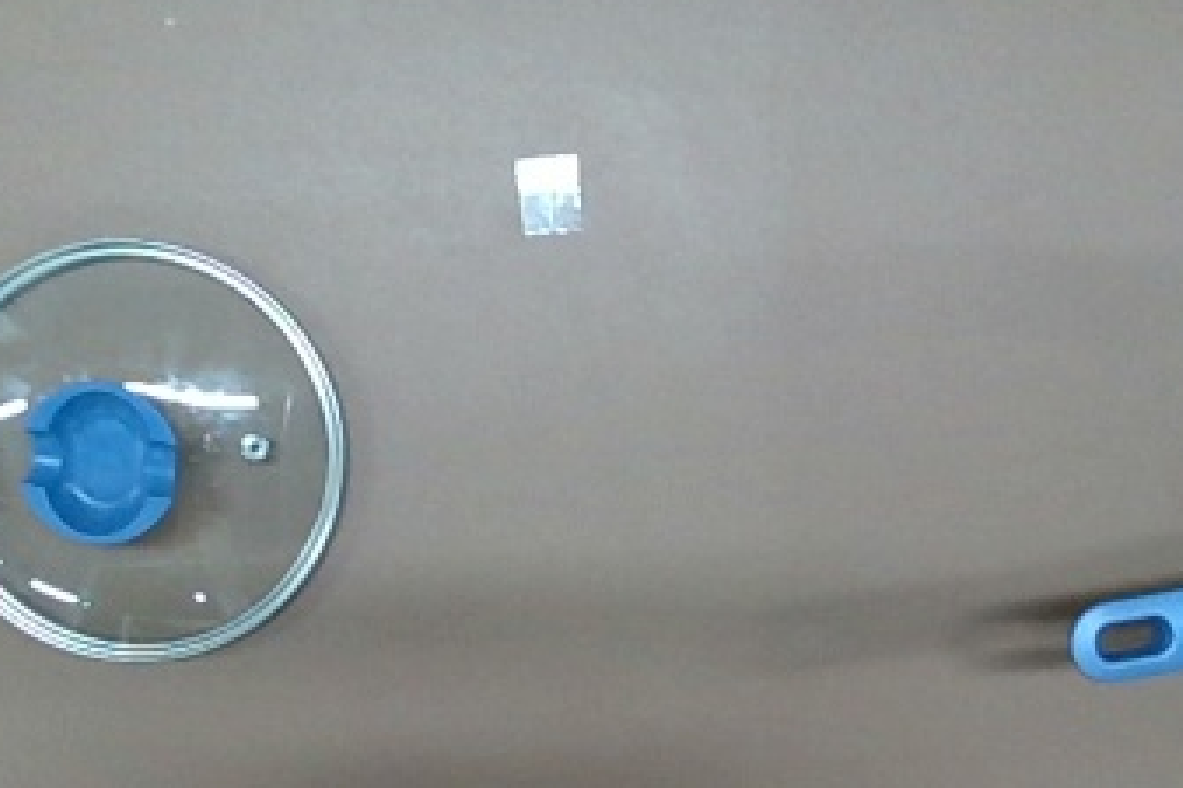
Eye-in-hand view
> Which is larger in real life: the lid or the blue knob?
The lid
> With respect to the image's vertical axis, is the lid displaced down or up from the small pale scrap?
Down
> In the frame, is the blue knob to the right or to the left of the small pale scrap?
Left
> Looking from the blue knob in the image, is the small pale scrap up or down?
Up
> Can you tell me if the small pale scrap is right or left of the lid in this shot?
Right
